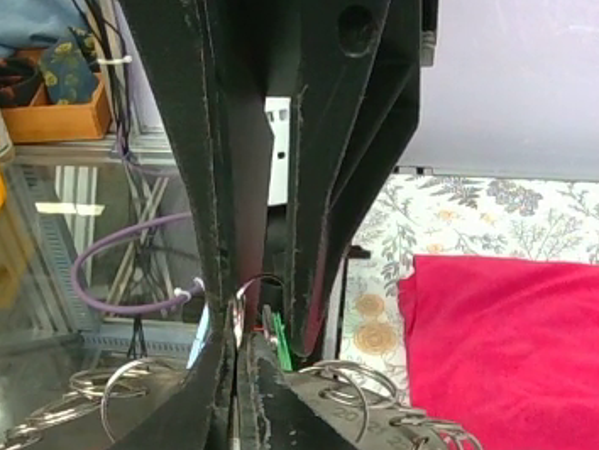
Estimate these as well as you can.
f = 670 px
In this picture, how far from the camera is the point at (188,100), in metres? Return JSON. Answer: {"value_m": 0.144}
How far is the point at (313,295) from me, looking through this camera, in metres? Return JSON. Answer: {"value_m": 0.160}
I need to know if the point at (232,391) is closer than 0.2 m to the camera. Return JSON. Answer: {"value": true}
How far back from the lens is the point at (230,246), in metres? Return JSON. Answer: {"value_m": 0.157}
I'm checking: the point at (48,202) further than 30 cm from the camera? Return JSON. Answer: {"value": true}
